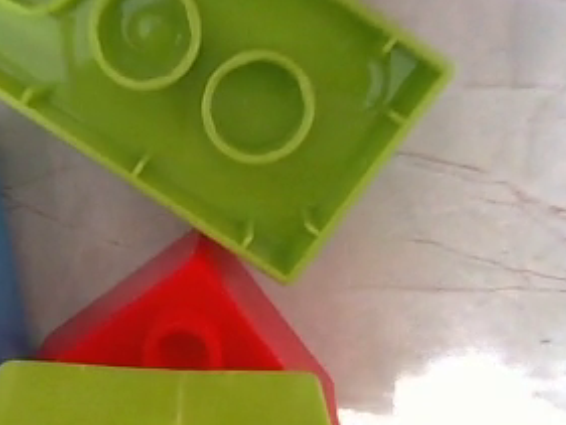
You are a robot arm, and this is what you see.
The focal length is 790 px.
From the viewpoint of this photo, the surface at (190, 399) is 7 centimetres away.
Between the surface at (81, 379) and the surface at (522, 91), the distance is 7 centimetres.
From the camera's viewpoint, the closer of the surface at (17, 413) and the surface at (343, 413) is the surface at (17, 413).
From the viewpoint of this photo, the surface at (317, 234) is 10 centimetres away.
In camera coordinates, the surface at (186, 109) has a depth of 10 centimetres.
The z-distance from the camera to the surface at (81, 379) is 7 centimetres.
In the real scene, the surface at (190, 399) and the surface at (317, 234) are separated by 3 centimetres, point to point.
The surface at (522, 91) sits 11 centimetres from the camera.
